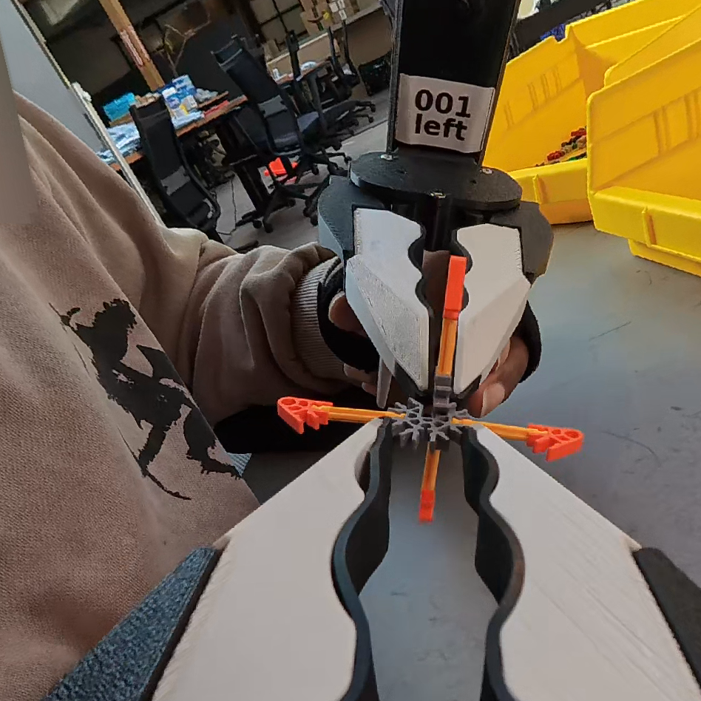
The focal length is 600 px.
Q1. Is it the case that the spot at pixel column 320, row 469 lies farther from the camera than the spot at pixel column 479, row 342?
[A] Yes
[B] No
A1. B

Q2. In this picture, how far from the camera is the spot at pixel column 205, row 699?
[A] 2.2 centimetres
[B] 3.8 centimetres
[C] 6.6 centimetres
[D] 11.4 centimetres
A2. C

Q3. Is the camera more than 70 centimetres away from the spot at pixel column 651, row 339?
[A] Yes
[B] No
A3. B

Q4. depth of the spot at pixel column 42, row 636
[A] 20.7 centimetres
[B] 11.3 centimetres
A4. A

